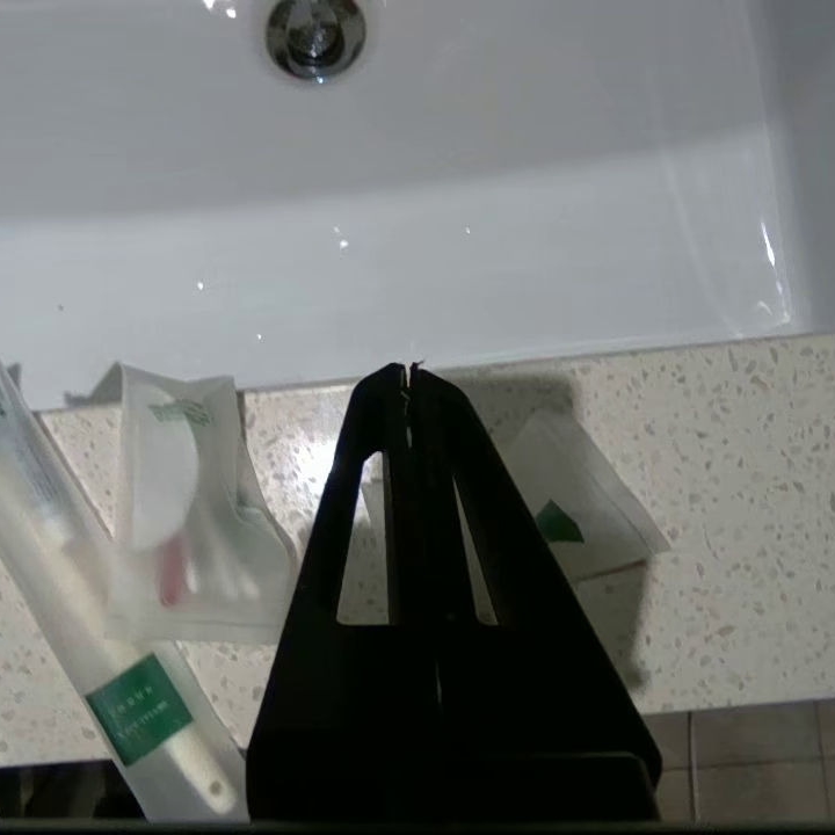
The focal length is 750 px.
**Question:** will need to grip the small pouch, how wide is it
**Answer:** 55 mm

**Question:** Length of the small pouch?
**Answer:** 94 mm

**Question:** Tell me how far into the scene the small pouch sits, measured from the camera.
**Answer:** 261 mm

